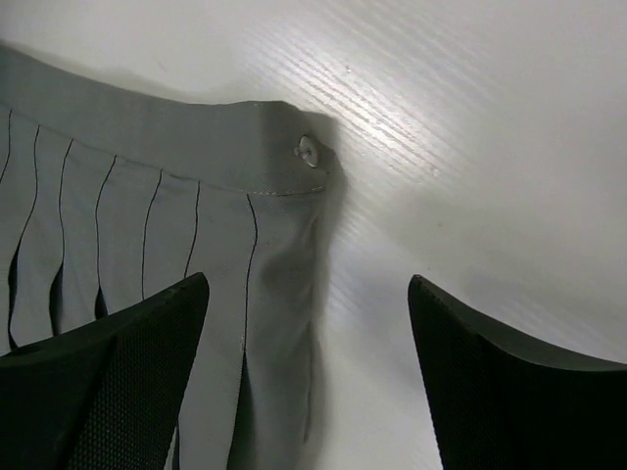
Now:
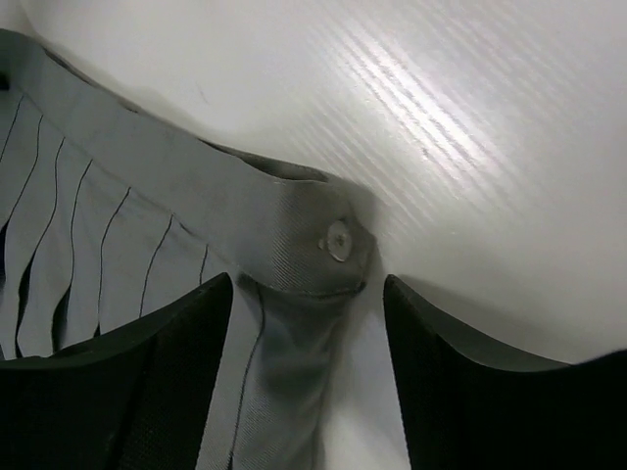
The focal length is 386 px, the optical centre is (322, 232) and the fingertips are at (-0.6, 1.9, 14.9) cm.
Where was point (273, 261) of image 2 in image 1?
[259, 171]
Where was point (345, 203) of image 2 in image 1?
[307, 124]
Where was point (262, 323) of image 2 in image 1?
[255, 233]
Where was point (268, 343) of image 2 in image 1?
[263, 246]
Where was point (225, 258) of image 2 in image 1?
[216, 186]
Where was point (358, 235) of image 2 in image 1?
[321, 149]
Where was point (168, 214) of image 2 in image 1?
[158, 170]
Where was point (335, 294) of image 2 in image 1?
[312, 192]
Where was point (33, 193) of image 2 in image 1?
[12, 185]
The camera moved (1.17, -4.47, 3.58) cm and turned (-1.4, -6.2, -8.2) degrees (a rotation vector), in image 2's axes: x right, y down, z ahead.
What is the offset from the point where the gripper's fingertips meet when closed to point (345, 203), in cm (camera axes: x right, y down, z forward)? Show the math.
In image 1: (307, 124)
Lens distortion: small
With the camera's turn undone = (307, 124) rotated by (1.4, 6.2, 8.2) degrees = (365, 115)
Disparity in y = 115 - 203 = -88 px
Pixels from centre = 115 - 232 = -117 px
Depth = (focal length * move down - pixels from centre * move ahead) / disparity = (386 * (-4.47) - (-117) * 3.58) / (-88) = (-1725.42 - (-418.86)) / (-88) = -1306.56 / (-88) = 14.8 cm
Right of the camera = (x - centre x) * depth / focal length = (345 - 322) * 14.8 / 386 = 0.9 cm
Down from the camera = (y - centre y) * depth / focal length = (203 - 232) * 14.8 / 386 = -1.1 cm
Offset = (right, down, depth) - fingertips = (0.9, -1.1, 14.8) - (-0.6, 1.9, 14.9) = (1.5, -3.0, -0.1) cm
Between the fingers? no
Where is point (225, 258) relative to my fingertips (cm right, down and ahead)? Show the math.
In image 1: (216, 186)
Lens distortion: small
With the camera's turn undone = (216, 186) rotated by (1.4, 6.2, 8.2) degrees = (267, 166)
Disparity in y = 166 - 258 = -92 px
Pixels from centre = 166 - 232 = -66 px
Depth = (focal length * move down - pixels from centre * move ahead) / disparity = (386 * (-4.47) - (-66) * 3.58) / (-92) = (-1725.42 - (-236.28)) / (-92) = -1489.14 / (-92) = 16.2 cm
Right of the camera = (x - centre x) * depth / focal length = (225 - 322) * 16.2 / 386 = -4.1 cm
Down from the camera = (y - centre y) * depth / focal length = (258 - 232) * 16.2 / 386 = 1.1 cm
Offset = (right, down, depth) - fingertips = (-4.1, 1.1, 16.2) - (-0.6, 1.9, 14.9) = (-3.5, -0.8, 1.3) cm
Between the fingers? maybe
